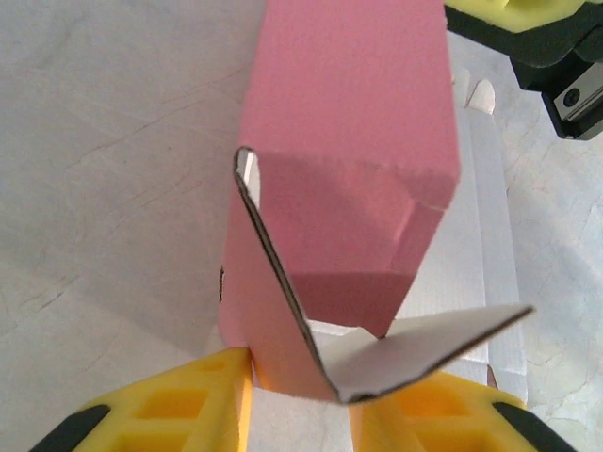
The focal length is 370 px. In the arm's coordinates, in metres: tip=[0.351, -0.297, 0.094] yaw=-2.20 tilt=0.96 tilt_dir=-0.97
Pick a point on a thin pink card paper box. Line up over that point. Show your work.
Thin pink card paper box: pixel (349, 129)
Spot straight below the gripper: (222, 378)
Error right in the picture: about -0.018 m, ignoring height (the point only appears right of the landing spot because of the viewpoint)
Error up in the picture: about 0.029 m
Picture right, in the arm's axes = (cos(yaw), sin(yaw)) = (cos(-2.20), sin(-2.20)) = (-0.589, -0.808)
Picture up, in the arm's axes = (-sin(yaw), cos(yaw)) = (0.808, -0.589)
Move = error right * picture right + error up * picture up = -0.018 * (-0.589, -0.808) + 0.029 * (0.808, -0.589) = (0.034, -0.003) m
New position = tip + move = (0.351, -0.297) + (0.034, -0.003) = (0.385, -0.300) m
Distance to move = sqrt(0.034^2 + (-0.003)^2) = 0.034 m
Already lined up (within 0.02 m)? 0.034 >= 0.02, so no
